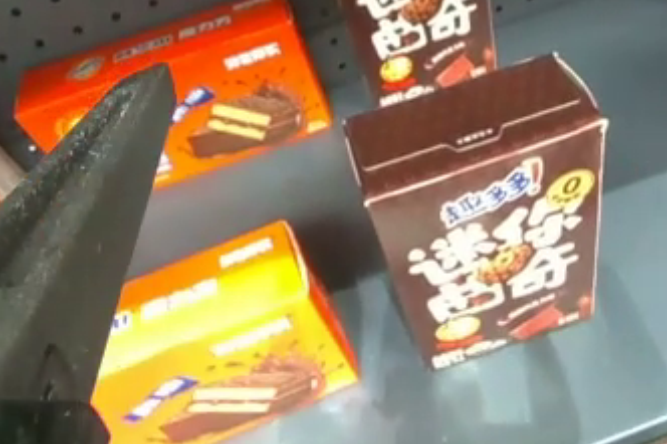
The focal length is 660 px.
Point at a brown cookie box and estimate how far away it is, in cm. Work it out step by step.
Location: (483, 217)
Edge pixels: (382, 248), (601, 176)
Apparent span = sqrt((601 - 382)^2 + (248 - 176)^2) = 231 px
Real span ≈ 8.9 cm
Depth = focal length * real span / apparent span = 660 * 8.9 / 231 = 25.4 cm
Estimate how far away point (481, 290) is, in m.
0.289
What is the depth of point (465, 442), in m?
0.312
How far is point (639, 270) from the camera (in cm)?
35.1
